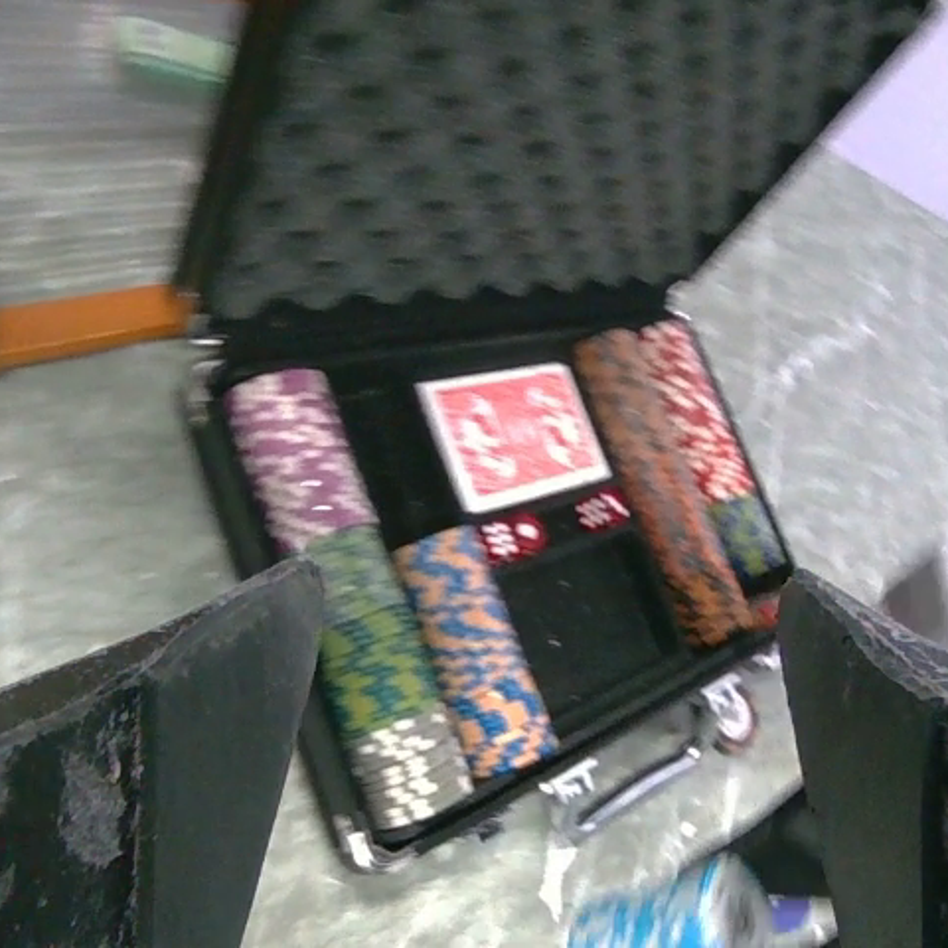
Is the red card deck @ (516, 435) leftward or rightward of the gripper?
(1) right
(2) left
2
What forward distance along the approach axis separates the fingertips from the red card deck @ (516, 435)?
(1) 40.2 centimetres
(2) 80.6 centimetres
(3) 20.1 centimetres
3
